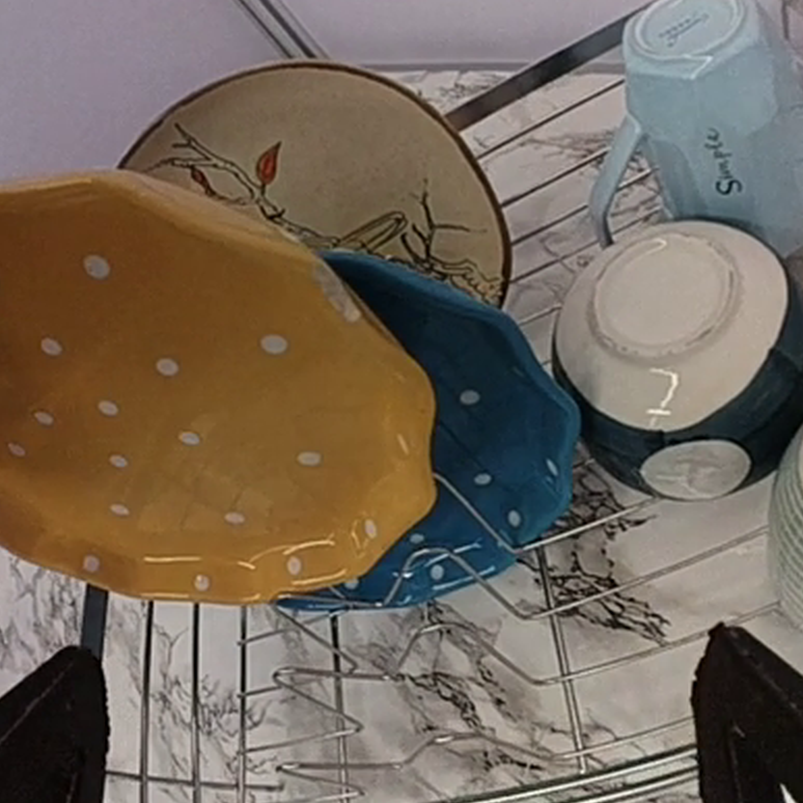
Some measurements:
Input: Given that the blue plate at column 505, row 426 won't move, must the pale blue mug at column 723, row 127 go left or right to reach it?
Output: left
Input: Which way in the image, up or down, should the robot move the blue plate at column 505, row 426 to put it at the pale blue mug at column 723, row 127?
Output: up
